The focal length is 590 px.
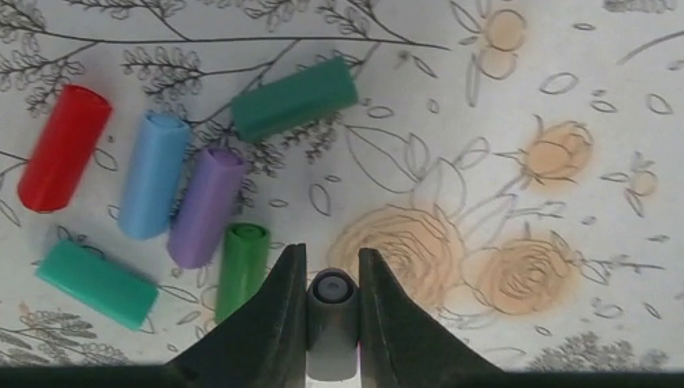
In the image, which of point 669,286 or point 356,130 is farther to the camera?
point 669,286

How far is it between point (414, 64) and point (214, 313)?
8.8 centimetres

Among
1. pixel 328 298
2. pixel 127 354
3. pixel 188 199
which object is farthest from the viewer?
pixel 127 354

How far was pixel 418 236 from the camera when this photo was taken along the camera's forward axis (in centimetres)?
16.7

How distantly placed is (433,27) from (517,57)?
0.079ft

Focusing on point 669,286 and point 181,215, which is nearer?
point 181,215

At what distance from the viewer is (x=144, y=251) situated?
0.525ft

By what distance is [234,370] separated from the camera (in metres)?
0.076

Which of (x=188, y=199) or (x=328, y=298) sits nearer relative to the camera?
(x=328, y=298)

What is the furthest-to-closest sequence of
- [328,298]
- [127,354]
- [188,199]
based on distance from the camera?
1. [127,354]
2. [188,199]
3. [328,298]

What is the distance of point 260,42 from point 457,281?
0.089m

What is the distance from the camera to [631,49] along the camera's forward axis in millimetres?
153

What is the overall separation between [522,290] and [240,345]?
11.6 centimetres

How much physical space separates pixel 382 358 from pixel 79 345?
0.121 metres

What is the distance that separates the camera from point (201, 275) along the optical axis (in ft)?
0.541

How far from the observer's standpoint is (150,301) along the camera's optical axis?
6.29 inches

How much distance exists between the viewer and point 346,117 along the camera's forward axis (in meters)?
0.152

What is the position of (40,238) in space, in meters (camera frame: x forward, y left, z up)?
(0.155, 0.080, -0.012)

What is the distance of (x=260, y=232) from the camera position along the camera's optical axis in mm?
158

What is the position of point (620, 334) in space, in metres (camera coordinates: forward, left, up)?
(0.190, -0.091, -0.046)

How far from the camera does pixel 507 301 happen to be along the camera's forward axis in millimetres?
180

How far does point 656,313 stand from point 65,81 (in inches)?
7.36

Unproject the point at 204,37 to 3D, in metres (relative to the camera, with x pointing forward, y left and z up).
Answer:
(0.140, 0.033, 0.038)
